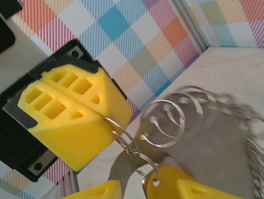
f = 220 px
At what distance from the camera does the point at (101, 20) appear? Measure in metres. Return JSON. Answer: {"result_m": 0.749}
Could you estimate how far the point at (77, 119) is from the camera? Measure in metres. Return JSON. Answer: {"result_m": 0.100}
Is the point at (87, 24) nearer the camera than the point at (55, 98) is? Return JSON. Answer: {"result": false}
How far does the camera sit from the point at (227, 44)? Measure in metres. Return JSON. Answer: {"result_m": 0.779}
